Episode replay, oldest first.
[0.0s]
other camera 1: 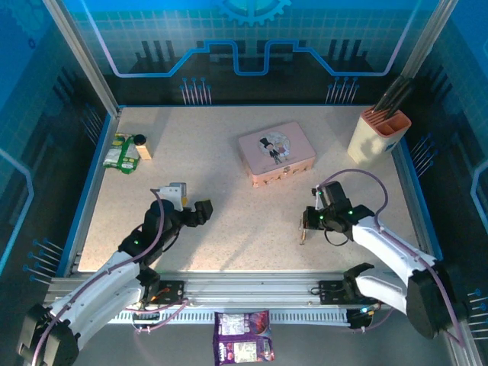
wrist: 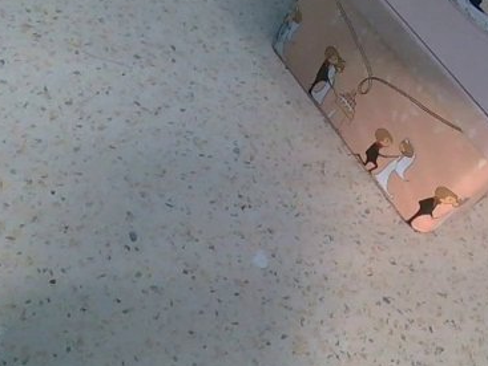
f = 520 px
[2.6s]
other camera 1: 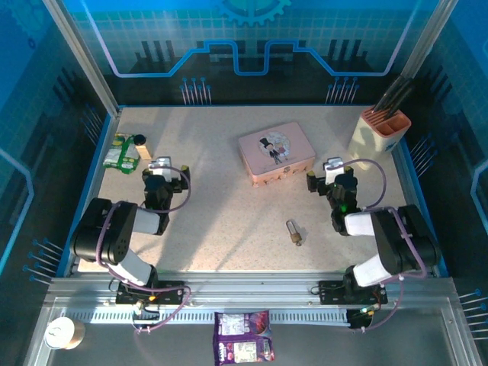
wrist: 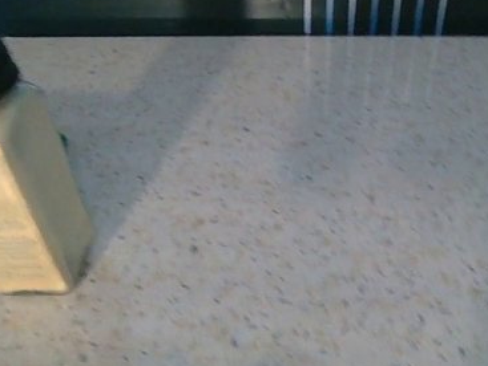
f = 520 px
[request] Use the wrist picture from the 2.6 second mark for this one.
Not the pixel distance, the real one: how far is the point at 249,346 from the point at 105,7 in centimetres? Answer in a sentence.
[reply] A string stretched from the point at 249,346 to the point at 105,7 would measure 36.1 cm.
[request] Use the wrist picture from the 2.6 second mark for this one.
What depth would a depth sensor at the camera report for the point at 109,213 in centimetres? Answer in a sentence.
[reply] From the lens, the point at 109,213 is about 27.7 cm away.
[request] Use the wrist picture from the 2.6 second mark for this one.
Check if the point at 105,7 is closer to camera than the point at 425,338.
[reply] no
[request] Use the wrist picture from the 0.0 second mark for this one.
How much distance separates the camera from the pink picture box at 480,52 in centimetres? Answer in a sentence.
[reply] The pink picture box at 480,52 is at a depth of 29.1 cm.
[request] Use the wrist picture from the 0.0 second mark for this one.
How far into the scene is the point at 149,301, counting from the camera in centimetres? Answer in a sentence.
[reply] The point at 149,301 sits 22.8 cm from the camera.
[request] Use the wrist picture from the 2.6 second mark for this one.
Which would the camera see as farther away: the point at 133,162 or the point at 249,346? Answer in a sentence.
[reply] Given the point at 133,162 and the point at 249,346, the farther one from the lens is the point at 133,162.
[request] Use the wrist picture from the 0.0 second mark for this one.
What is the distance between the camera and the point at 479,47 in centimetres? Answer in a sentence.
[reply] The point at 479,47 lies at roughly 29.4 cm from the camera.
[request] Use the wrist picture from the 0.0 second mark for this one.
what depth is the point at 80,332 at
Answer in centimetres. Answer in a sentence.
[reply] The distance from the camera to the point at 80,332 is 21.0 cm.
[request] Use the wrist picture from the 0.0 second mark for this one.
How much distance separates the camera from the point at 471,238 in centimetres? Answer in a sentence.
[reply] Relative to the camera, the point at 471,238 sits at a depth of 32.4 cm.
